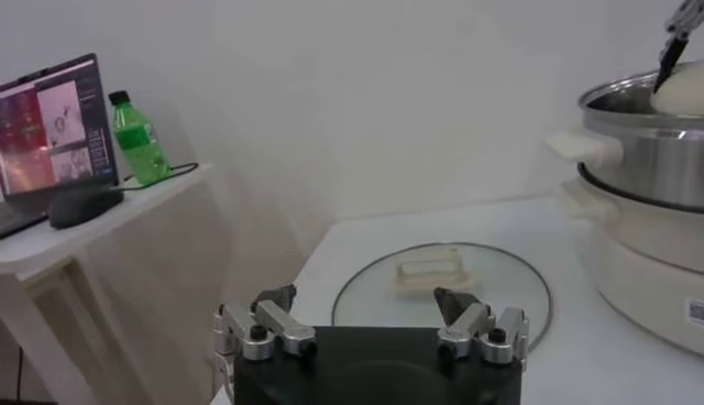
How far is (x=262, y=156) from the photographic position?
0.821 metres

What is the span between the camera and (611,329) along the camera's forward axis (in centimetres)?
37.5

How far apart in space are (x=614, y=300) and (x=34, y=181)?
1067 mm

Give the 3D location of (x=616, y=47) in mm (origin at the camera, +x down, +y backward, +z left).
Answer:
(-246, -564, -414)

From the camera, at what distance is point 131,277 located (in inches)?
44.20

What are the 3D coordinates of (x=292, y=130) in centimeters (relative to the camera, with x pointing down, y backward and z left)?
(-15.8, -77.6, 13.2)

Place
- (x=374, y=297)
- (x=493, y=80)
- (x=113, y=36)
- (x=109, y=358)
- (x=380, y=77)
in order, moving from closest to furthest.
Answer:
(x=374, y=297)
(x=493, y=80)
(x=380, y=77)
(x=113, y=36)
(x=109, y=358)

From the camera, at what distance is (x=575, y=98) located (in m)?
0.610

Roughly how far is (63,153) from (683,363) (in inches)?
40.36

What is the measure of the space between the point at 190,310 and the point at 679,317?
1.143 m

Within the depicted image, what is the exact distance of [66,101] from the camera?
2.380 feet

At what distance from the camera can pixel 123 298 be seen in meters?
1.173

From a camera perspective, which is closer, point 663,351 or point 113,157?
point 663,351

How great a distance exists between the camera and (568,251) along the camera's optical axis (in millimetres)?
513

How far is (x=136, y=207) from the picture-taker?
55.1cm

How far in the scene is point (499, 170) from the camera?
0.690m

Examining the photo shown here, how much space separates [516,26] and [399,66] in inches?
7.92

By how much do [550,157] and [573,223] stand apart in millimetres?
144

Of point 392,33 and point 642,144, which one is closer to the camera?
point 642,144

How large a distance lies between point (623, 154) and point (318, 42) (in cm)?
55.0

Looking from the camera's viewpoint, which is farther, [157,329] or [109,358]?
[109,358]

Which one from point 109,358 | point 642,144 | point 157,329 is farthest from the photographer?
point 109,358

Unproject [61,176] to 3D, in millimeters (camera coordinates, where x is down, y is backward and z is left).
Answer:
(-58, -754, 617)
